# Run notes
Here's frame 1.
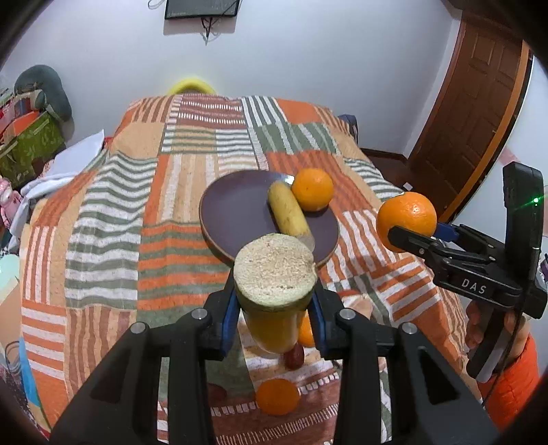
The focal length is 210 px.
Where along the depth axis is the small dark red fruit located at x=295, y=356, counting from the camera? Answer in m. 0.166 metres
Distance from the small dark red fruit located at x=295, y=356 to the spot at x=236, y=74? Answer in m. 1.354 metres
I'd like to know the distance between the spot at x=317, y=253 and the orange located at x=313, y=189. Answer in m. 0.091 metres
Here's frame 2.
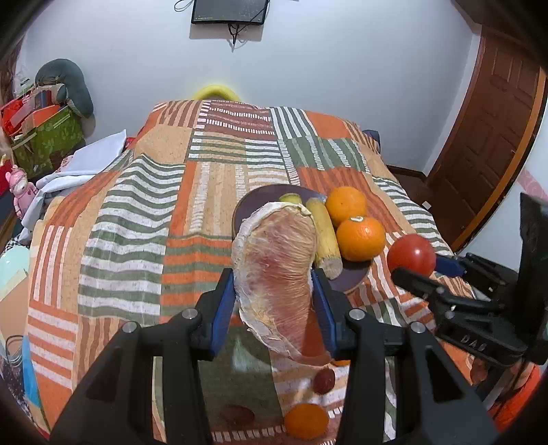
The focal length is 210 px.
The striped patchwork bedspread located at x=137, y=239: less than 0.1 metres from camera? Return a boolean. false
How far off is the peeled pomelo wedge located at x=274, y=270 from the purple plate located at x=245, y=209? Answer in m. 0.182 metres
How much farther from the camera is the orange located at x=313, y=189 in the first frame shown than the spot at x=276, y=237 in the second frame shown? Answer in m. 0.193 metres
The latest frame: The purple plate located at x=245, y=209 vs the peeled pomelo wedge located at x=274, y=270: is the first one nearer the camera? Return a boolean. false
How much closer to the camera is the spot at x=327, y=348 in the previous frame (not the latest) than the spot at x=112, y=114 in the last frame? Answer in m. 0.872 metres
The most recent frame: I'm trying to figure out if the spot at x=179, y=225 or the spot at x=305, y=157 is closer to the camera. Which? the spot at x=179, y=225
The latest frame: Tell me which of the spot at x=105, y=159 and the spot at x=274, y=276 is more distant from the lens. the spot at x=105, y=159
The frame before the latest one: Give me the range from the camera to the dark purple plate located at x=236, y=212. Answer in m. 0.283 metres
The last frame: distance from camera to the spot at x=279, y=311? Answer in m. 0.105 metres
